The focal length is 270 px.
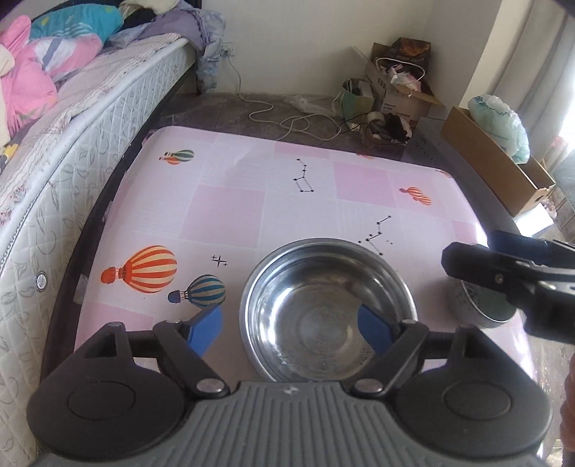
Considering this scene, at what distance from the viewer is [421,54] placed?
1.053 metres

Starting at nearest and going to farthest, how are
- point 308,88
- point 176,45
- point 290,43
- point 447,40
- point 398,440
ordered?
1. point 398,440
2. point 176,45
3. point 447,40
4. point 290,43
5. point 308,88

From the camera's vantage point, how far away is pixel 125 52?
2.185ft

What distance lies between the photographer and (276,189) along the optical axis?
0.377 meters

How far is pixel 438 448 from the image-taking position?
3.6cm

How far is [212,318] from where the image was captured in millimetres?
121

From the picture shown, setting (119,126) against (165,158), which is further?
(119,126)

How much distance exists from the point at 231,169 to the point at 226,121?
1.062 metres

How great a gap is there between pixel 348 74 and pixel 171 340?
5.679 feet

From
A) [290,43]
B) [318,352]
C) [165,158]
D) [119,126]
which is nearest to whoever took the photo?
[318,352]

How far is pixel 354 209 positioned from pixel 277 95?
4.696ft

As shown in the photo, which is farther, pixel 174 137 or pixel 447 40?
pixel 447 40

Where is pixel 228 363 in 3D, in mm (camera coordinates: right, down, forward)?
(-58, 113, 236)

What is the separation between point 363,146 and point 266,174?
104.5 cm

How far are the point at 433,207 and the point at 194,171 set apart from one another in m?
0.387

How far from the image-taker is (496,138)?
61.2cm

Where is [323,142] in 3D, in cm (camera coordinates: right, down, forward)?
(17.0, -50.7, 124.9)

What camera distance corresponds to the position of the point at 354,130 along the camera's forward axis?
1.338m

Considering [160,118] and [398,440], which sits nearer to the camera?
[398,440]

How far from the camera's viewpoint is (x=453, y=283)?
270 mm

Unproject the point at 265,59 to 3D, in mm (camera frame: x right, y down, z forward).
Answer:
(-140, -1094, 1301)

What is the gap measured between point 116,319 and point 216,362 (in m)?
0.118

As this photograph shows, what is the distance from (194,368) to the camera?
6.7 centimetres
